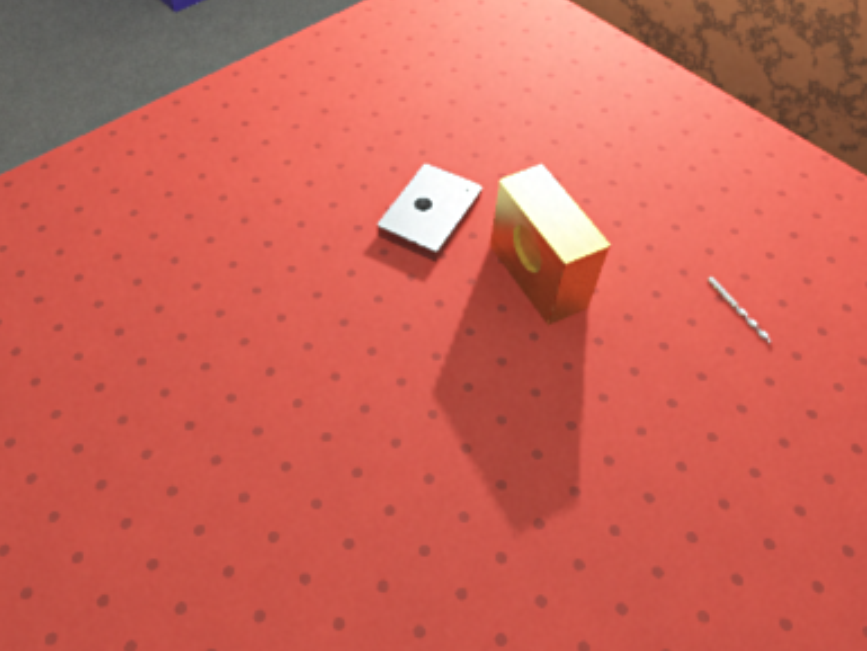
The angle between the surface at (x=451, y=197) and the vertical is 90 deg.
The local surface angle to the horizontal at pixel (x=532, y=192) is 0 deg.
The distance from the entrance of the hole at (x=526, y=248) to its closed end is 0.5 centimeters.
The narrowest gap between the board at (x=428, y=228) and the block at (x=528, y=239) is 3.1 centimeters.
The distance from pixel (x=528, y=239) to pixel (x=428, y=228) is 9.0 centimeters.
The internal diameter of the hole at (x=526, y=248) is 3.9 centimeters.
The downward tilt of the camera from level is 56 deg.
